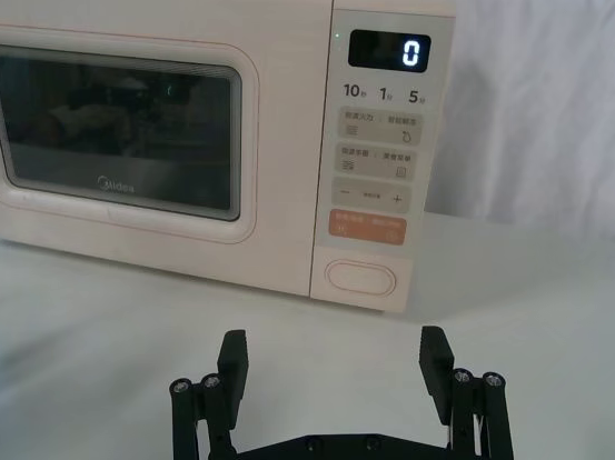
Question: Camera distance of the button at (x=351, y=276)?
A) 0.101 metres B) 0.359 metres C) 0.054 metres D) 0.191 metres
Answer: B)

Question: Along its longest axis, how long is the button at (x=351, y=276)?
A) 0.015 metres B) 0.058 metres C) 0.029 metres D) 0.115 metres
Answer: B)

